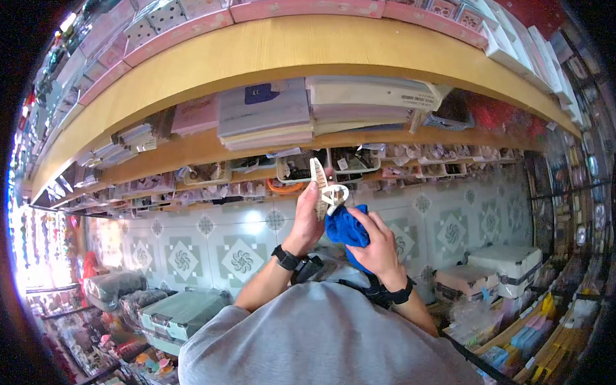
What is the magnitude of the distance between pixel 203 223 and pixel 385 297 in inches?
55.97

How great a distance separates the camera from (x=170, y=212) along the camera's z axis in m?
1.343

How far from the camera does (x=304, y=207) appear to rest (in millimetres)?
367

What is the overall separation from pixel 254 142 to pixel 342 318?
40.4 centimetres

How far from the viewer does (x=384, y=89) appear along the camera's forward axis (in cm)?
28.4

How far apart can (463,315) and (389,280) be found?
101.0 cm

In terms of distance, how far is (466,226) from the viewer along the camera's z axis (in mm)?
1295

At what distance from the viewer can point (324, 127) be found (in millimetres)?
439

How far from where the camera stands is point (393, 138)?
479 mm

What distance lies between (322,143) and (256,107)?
17.8 centimetres

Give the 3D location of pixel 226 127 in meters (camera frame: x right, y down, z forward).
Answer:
(-0.185, -0.145, 0.412)

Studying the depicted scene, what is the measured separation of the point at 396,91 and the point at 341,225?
10.12 inches

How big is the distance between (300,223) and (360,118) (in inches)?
10.55

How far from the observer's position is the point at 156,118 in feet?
1.281

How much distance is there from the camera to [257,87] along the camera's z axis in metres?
0.397

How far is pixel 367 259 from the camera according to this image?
355mm

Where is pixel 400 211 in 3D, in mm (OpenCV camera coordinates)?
(713, 142, 1447)

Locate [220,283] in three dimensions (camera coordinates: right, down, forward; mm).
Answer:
(-685, 689, 1343)
